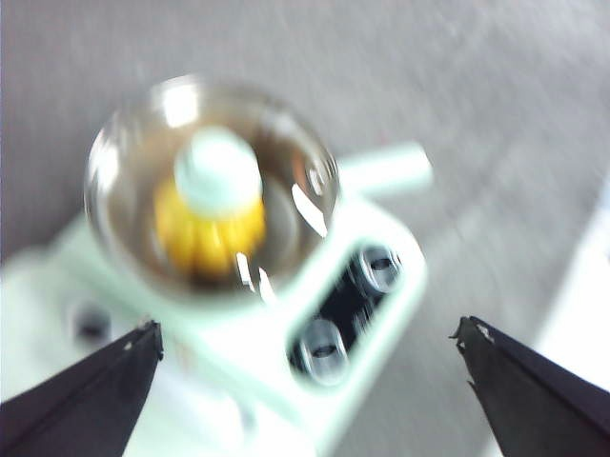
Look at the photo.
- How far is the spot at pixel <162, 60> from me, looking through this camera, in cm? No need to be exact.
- 46 centimetres.
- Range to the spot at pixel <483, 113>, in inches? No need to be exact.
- 20 inches.
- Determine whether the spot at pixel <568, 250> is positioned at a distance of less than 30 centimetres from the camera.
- No.
